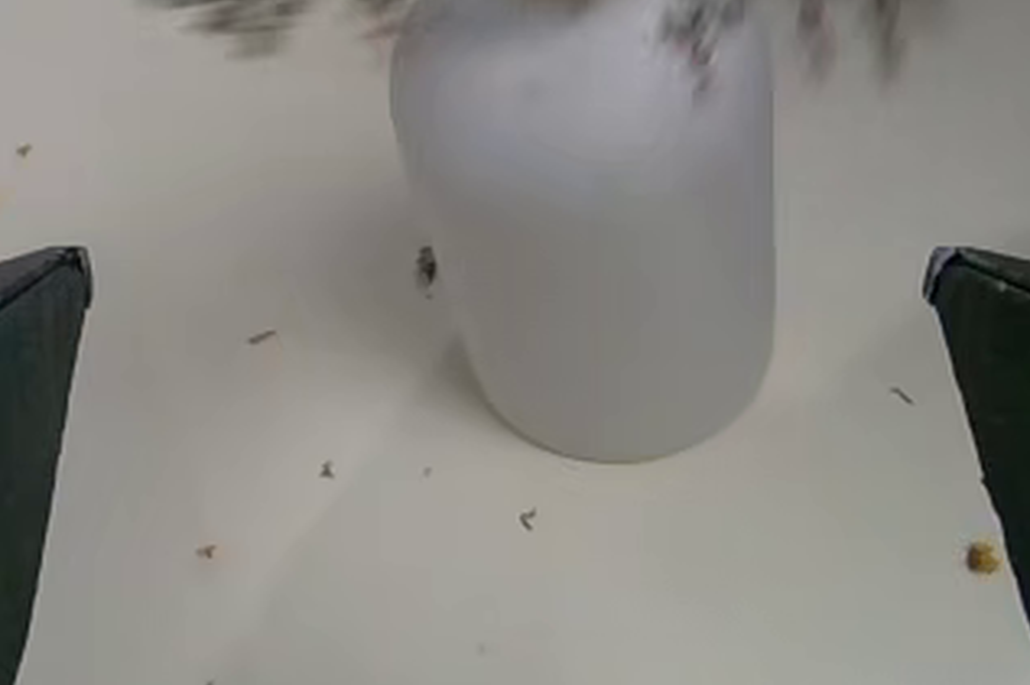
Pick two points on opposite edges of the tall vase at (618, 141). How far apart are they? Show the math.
Physical span ~ 7.2 cm
Opposite edges: (418, 203), (772, 94)
Apparent span = sqrt((772 - 418)**2 + (203 - 94)**2) = 370 px
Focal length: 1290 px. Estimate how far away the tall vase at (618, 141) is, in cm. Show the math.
Distance = focal length * physical span / apparent span = 1290 * 7.2 / 370 = 25.1 cm
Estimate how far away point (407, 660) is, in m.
0.268
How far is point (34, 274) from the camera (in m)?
0.093
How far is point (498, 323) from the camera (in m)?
0.271
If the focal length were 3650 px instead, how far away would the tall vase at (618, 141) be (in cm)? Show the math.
Distance = focal length * physical span / apparent span = 3650 * 7.2 / 370 = 71.0 cm
